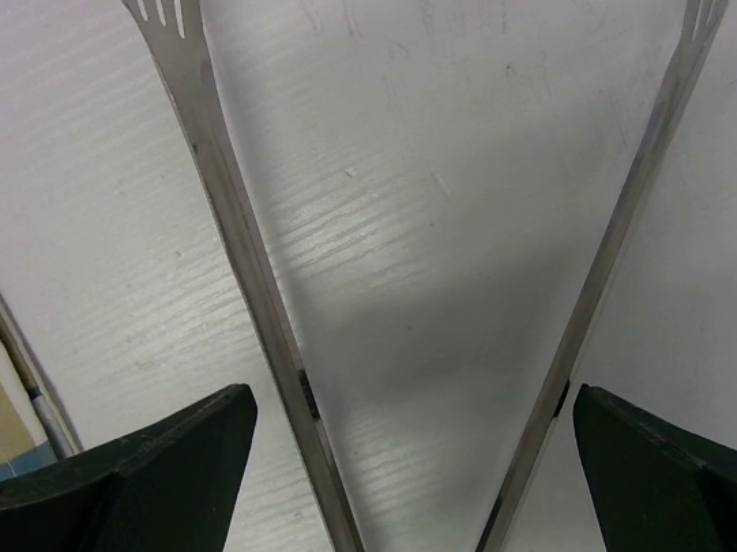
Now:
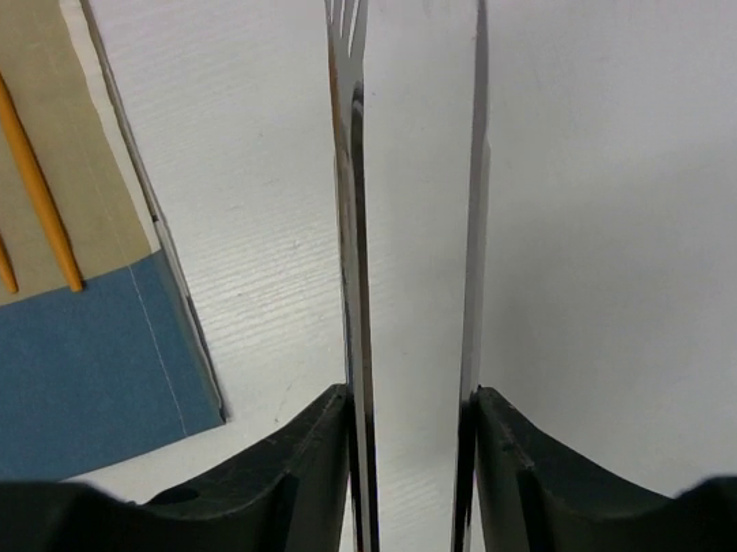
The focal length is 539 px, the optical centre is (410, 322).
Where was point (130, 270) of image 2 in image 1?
[13, 464]
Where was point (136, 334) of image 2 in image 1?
hidden
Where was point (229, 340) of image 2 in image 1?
hidden
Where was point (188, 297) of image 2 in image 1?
hidden
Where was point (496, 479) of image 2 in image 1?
on the gripper
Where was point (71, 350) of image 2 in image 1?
out of view
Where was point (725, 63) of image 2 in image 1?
out of view
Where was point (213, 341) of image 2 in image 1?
out of view
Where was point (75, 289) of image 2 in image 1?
out of view
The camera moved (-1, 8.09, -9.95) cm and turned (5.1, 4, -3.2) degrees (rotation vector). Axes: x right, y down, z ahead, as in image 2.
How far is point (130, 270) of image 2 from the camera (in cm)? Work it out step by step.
Same point in image 1: (13, 464)
Lens distortion: small
With the camera's turn undone = (13, 464) rotated by (-5.1, -4, 3.2) degrees = (-70, 501)
Parallax in y = 501 − 270 = 231 px
Pixels from centre = 501 − 322 = 179 px
Depth = (focal length × move down − pixels from centre × move ahead) ÷ parallax = (539 × 8.09 − 179 × (-9.95)) ÷ 231 = (4360.51 − (-1781.05)) ÷ 231 = 6141.56 ÷ 231 = 26.6 cm
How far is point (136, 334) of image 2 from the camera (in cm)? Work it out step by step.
Same point in image 1: hidden, so can't triangulate
Estimated depth ≈ 26.6 cm
